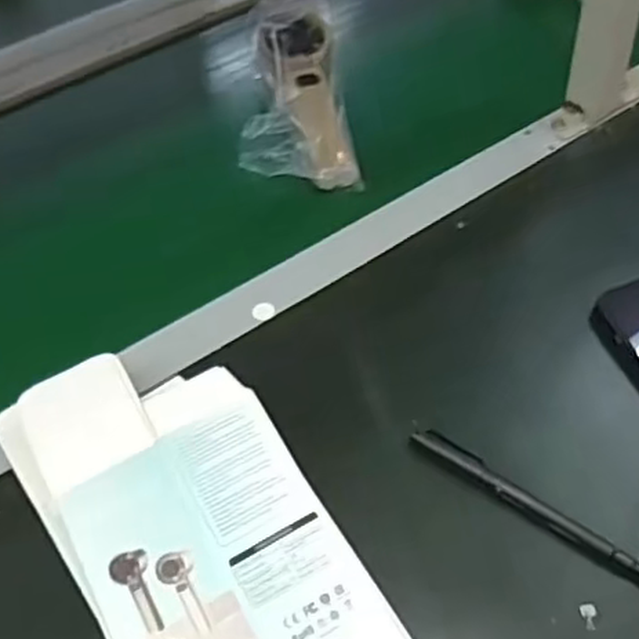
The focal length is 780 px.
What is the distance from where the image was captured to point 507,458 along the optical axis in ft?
1.482

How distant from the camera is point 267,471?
1.343ft

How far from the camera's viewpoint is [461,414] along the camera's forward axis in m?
0.476

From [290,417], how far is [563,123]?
1.101ft

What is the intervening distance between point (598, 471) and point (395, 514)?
0.119m

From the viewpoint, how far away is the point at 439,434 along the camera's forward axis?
0.462 metres

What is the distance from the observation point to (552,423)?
468 mm

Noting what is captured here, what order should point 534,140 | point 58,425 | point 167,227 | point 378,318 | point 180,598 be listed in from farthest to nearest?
1. point 167,227
2. point 534,140
3. point 378,318
4. point 58,425
5. point 180,598

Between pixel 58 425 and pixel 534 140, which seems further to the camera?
pixel 534 140

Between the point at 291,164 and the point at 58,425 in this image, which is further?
the point at 291,164

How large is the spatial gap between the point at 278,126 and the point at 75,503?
0.327 m

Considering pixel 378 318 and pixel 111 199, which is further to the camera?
pixel 111 199

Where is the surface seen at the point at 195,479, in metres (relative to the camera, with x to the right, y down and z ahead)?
(-0.064, 0.083, 0.405)

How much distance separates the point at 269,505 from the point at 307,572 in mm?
40

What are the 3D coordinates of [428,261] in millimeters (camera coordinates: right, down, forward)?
(75, -39, 535)

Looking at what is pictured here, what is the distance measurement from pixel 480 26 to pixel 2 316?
1.800 feet

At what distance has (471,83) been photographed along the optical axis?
32.17 inches

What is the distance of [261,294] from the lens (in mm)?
530

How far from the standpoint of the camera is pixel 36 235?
75.9 cm

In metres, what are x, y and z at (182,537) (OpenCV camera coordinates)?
(-0.068, 0.109, 0.389)

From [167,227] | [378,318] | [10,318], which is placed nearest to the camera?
[378,318]

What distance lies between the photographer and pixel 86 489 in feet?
1.345

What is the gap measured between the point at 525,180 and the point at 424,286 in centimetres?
13.2
